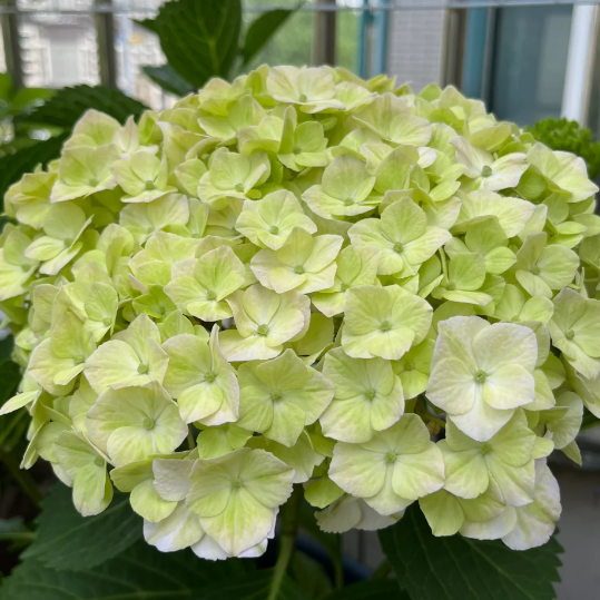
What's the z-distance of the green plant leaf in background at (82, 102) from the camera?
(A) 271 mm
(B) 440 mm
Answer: (B)
